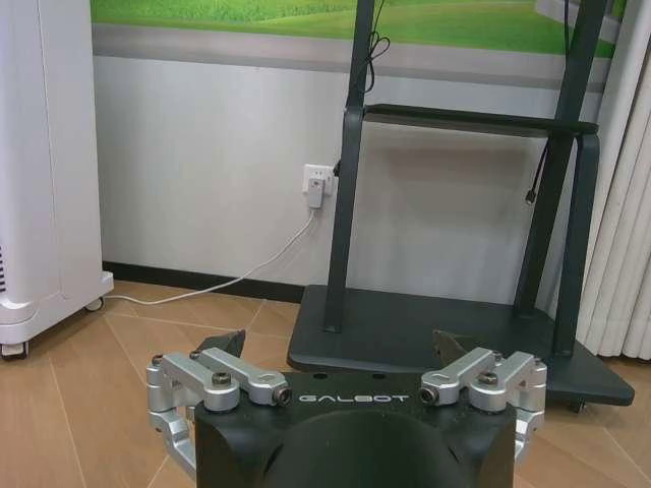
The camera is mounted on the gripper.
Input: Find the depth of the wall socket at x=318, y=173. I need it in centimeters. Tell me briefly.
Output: 117.0 centimetres, roughly.
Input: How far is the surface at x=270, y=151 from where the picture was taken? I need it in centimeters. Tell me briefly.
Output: Somewhere near 117.7 centimetres.
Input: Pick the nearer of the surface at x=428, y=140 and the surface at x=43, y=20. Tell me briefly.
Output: the surface at x=43, y=20
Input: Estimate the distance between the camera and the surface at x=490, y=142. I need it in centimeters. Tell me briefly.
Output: About 110.9 centimetres.
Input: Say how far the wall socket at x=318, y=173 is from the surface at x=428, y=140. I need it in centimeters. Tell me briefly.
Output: Somewhere around 32.5 centimetres.
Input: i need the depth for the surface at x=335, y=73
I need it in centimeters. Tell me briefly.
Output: 110.5 centimetres, roughly.
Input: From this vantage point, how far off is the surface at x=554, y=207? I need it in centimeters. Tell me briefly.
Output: Roughly 101.1 centimetres from the viewpoint.
